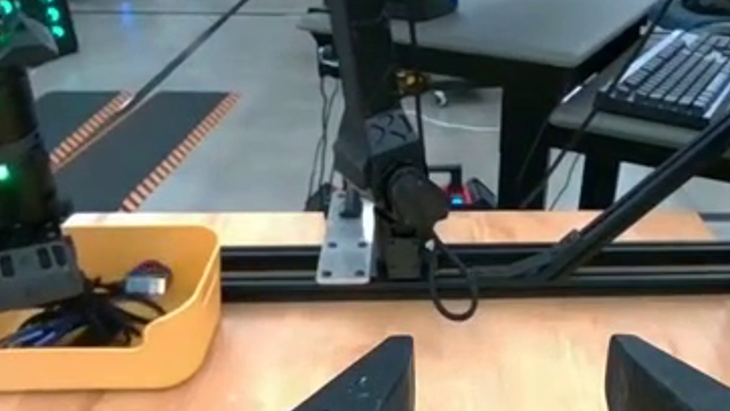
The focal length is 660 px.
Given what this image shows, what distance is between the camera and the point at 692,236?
2.234 ft

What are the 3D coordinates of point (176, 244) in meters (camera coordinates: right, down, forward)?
(-0.164, 0.036, 0.604)

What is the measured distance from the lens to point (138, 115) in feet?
11.860

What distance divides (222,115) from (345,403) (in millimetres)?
3592

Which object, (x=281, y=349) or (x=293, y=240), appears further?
(x=293, y=240)

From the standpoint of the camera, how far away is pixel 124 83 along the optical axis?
4.074 meters

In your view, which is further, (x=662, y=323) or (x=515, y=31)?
(x=515, y=31)

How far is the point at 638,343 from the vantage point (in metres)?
0.094

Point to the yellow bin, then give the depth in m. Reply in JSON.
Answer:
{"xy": [85, 321], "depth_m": 0.544}

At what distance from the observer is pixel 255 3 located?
580.7cm

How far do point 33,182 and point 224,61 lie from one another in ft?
13.700

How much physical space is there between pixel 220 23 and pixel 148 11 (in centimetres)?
79.2

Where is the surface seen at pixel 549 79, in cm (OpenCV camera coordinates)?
(24.8, -16.8, 86.4)

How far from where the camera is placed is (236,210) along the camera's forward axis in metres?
2.628

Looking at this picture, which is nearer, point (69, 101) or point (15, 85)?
point (15, 85)

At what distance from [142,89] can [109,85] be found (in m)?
0.237

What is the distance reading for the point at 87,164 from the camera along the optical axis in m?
3.072

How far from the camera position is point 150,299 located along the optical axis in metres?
0.574
